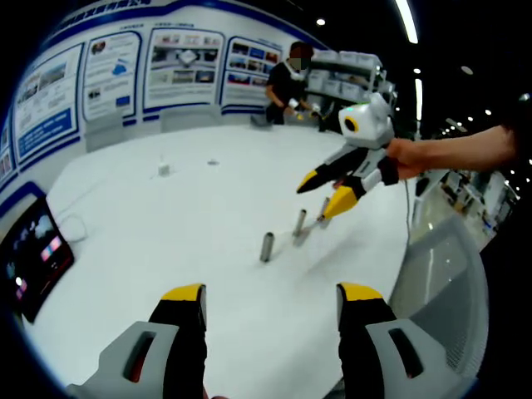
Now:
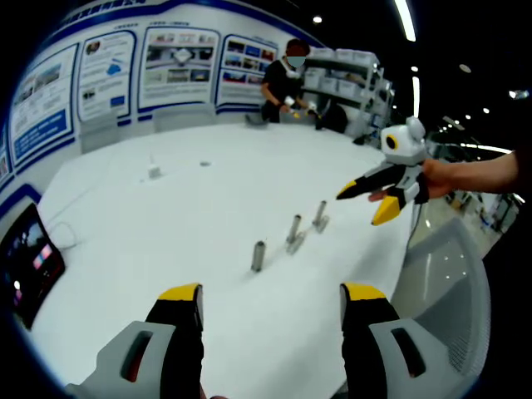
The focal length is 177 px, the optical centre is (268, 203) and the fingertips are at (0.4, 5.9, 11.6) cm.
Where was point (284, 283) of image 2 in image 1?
[291, 273]
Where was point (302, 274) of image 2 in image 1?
[307, 266]
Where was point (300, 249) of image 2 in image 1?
[306, 242]
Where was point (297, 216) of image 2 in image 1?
[302, 211]
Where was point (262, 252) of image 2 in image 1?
[271, 242]
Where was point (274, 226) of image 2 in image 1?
[279, 220]
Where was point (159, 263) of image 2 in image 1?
[168, 257]
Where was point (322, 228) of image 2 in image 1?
[326, 223]
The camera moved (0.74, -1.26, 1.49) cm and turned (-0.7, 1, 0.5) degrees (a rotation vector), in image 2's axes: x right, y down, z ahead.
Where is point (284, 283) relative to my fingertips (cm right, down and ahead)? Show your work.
In image 1: (291, 273)
Lens distortion: small
With the camera's turn undone = (291, 273) rotated by (0.7, -1, -0.5) degrees = (288, 270)
Disparity in y = 270 - 283 = -13 px
Pixels from centre = 270 - 203 = 67 px
Depth = (focal length × move down - pixels from centre × move ahead) / disparity = (177 × (-1.26) - 67 × 1.49) / (-13) = (-223.02 - 99.83) / (-13) = -322.85 / (-13) = 24.8 cm
Right of the camera ≈ 2.4 cm
Down from the camera ≈ 12.0 cm
Offset = (right, down, depth) - fingertips = (2.4, 12.0, 24.8) - (0.4, 5.9, 11.6) = (2.0, 6.1, 13.2) cm
If I closed now, would that point be between the fingertips? no
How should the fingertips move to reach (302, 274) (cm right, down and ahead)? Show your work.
In image 1: (307, 266)
Lens distortion: too large to triangulate
Depth ≈ 25.8 cm
Right of the camera ≈ 5.3 cm
Down from the camera ≈ 11.2 cm
Offset = (right, down, depth) - fingertips = (5.3, 11.2, 25.8) - (0.4, 5.9, 11.6) = (4.9, 5.3, 14.2) cm
If I closed now, would that point be between the fingertips? no
